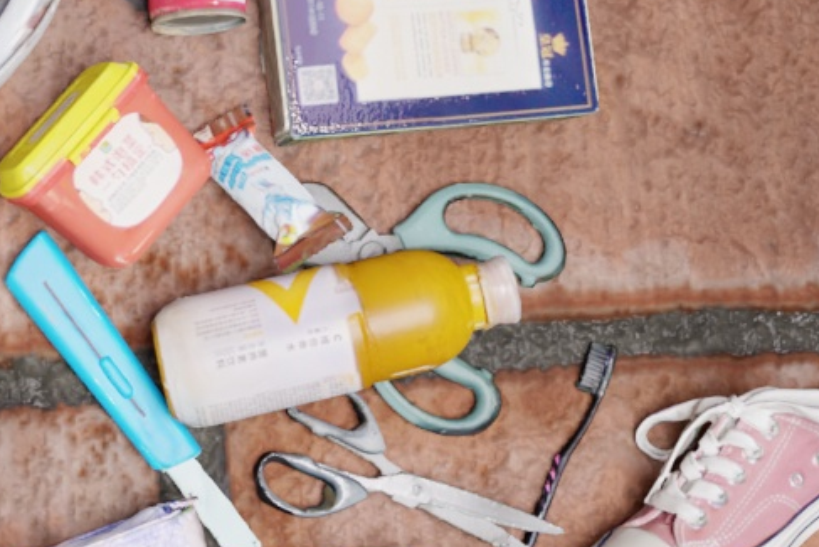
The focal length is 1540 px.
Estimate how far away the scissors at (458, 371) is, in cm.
85.4
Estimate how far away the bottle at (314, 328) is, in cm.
80.3
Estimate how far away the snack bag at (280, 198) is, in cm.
82.0
